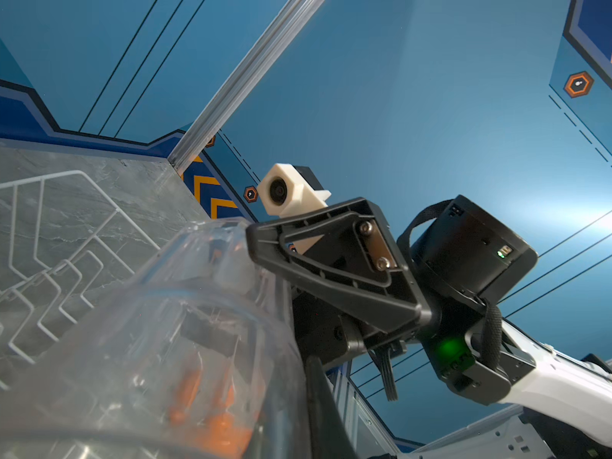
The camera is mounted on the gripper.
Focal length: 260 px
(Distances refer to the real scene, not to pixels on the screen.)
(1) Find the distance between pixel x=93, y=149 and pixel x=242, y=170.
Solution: 33 cm
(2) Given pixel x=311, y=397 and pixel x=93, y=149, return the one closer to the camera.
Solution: pixel x=311, y=397
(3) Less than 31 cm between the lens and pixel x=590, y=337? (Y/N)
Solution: N
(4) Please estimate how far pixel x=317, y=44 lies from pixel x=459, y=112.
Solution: 36 cm
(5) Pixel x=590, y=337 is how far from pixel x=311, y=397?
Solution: 80 cm
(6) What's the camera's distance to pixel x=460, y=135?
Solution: 58 cm
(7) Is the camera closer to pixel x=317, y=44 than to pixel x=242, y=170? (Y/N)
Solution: Y
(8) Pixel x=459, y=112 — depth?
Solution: 57 cm
